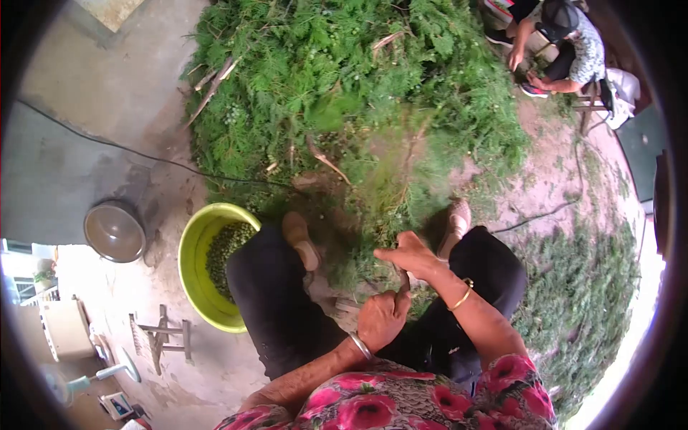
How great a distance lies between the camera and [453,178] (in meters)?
0.750

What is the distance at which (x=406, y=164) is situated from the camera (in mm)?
503

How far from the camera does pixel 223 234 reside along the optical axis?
82.9 cm

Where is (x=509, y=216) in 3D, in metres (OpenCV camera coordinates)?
(0.707, 0.040, 0.685)

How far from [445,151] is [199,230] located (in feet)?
3.288

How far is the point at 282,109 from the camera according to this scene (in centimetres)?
65.0

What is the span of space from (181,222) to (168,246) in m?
0.175

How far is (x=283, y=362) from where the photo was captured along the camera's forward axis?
0.330 meters

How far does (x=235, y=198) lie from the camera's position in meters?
0.860

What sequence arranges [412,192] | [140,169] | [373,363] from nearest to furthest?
[373,363]
[412,192]
[140,169]

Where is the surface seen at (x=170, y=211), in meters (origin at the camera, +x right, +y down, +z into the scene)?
(-0.893, 0.030, 0.955)

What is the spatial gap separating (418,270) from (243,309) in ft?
1.054

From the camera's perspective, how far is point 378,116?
81.3 cm

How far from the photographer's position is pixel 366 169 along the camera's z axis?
2.633ft

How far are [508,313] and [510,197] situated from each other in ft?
2.025

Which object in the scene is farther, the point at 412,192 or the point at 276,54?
the point at 276,54

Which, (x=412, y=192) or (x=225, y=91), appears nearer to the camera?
(x=412, y=192)

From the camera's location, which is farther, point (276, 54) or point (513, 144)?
point (513, 144)

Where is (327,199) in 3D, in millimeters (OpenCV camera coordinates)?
(-26, -24, 814)

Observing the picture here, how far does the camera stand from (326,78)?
627 mm

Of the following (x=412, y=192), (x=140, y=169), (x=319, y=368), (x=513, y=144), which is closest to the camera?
(x=319, y=368)

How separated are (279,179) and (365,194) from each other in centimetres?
34.1

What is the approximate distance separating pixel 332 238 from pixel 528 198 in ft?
2.799
